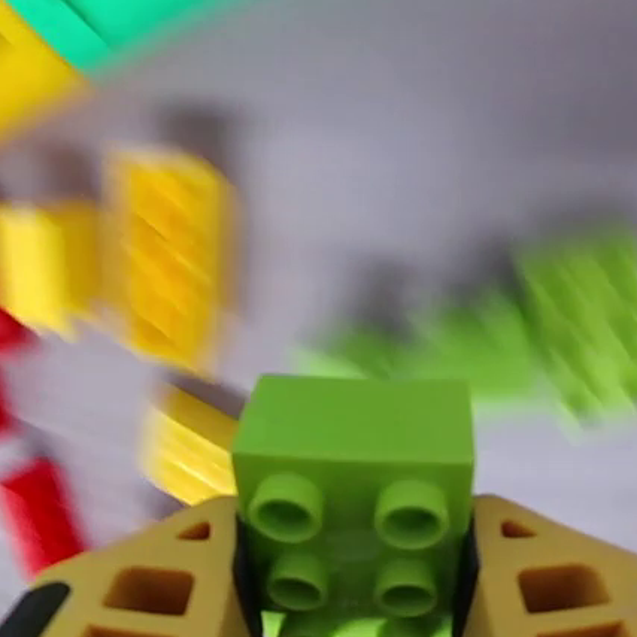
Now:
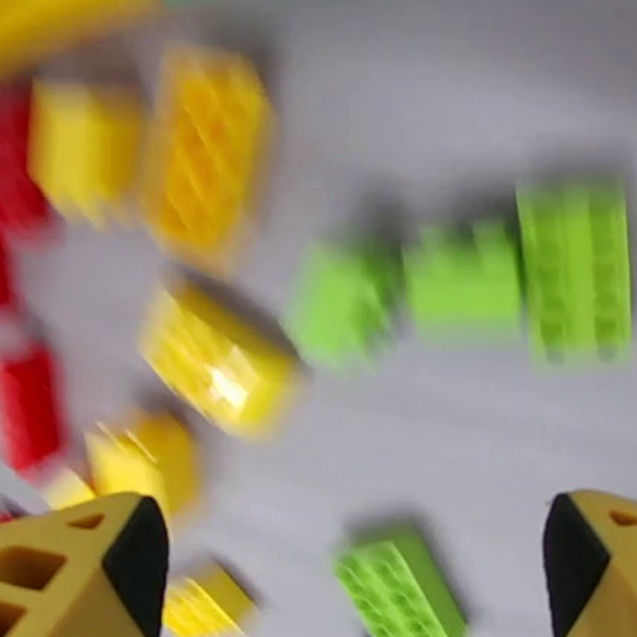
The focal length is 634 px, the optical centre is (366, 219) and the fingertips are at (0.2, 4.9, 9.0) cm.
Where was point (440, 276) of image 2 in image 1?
[448, 355]
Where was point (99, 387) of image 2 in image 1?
[108, 499]
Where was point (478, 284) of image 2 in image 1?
[490, 357]
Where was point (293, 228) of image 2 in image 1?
[278, 317]
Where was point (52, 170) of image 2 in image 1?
[13, 292]
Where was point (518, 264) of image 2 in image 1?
[529, 334]
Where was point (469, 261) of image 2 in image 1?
[476, 336]
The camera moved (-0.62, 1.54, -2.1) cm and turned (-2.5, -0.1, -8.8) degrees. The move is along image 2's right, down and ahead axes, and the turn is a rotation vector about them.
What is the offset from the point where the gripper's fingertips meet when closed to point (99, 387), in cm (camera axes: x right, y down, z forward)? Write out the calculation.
Same point in image 1: (108, 499)
Lens distortion: too large to triangulate
Depth ≈ 26.9 cm
Right of the camera ≈ -12.5 cm
Down from the camera ≈ 7.9 cm
Offset = (right, down, depth) - fingertips = (-12.5, 7.9, 26.9) - (0.2, 4.9, 9.0) = (-12.7, 3.0, 17.9) cm
If I closed now, would that point be between the fingertips? no
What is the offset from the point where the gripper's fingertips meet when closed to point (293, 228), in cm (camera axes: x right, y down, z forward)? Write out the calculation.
Same point in image 1: (278, 317)
Lens distortion: small
Corrected for the turn = (278, 317) rotated by (2.5, 0.1, 8.8) degrees = (268, 275)
Shift in y = 275 - 228 = 47 px
Pixels from centre = 275 - 219 = 56 px
Depth = (focal length × move down - pixels from centre × move ahead) / shift = (634 × 1.54 - 56 × (-2.1)) / 47 = (976.36 - (-117.6)) / 47 = 1093.96 / 47 = 23.3 cm
Right of the camera = (x - centre x) × depth / focal length = (293 - 366) × 23.3 / 634 = -2.7 cm
Down from the camera = (y - centre y) × depth / focal length = (228 - 219) × 23.3 / 634 = 0.3 cm
Offset = (right, down, depth) - fingertips = (-2.7, 0.3, 23.3) - (0.2, 4.9, 9.0) = (-2.9, -4.6, 14.3) cm
If I closed now, would that point be between the fingertips? no
